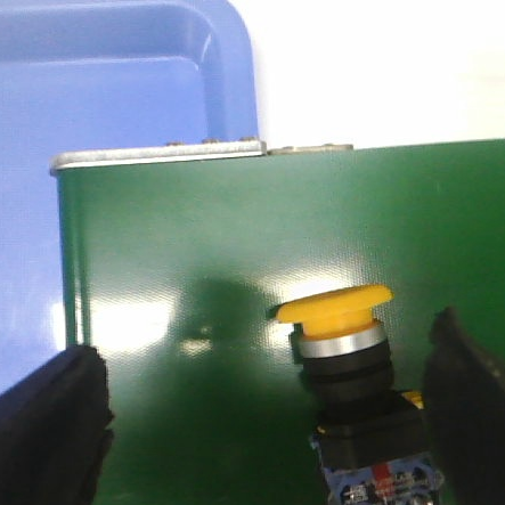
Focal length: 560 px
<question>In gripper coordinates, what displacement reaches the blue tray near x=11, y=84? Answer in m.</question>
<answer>0.117 meters left, 0.052 meters up, 0.180 meters forward.</answer>
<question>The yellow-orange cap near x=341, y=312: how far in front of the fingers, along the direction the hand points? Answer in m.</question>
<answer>Approx. 0.067 meters.</answer>
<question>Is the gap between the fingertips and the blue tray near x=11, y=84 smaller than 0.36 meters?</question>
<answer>Yes.</answer>
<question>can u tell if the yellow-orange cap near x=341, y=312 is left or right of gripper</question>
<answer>Right.</answer>
